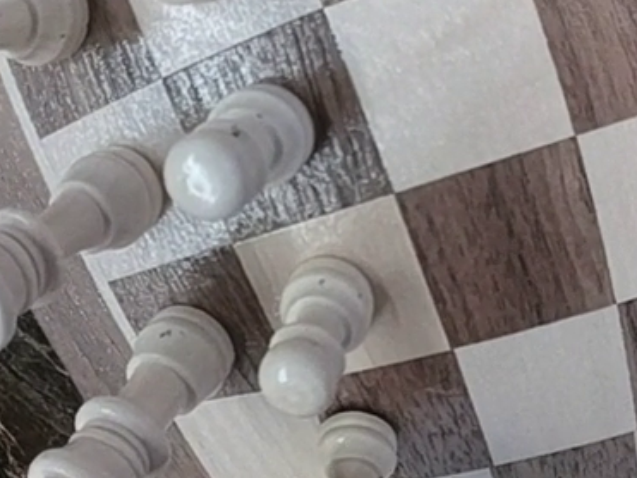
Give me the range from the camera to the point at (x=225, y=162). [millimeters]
68 mm

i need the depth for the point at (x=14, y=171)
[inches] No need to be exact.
4 in

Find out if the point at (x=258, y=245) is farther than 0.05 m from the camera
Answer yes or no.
yes

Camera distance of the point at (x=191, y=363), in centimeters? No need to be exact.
10 cm

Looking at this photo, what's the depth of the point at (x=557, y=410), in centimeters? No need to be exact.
10 cm

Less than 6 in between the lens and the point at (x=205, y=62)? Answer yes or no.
yes

